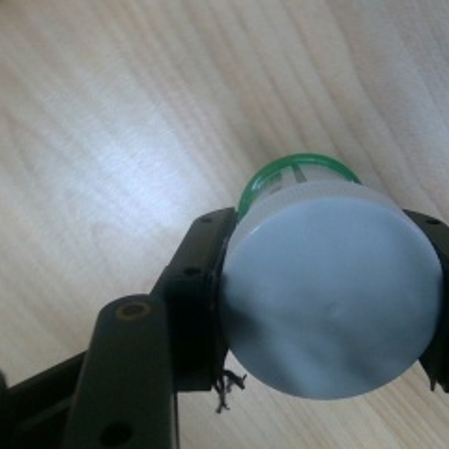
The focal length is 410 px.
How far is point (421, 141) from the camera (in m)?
0.15
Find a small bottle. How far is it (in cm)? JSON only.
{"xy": [332, 294], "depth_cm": 7.5}
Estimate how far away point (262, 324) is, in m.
0.08
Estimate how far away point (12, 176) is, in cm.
14.6
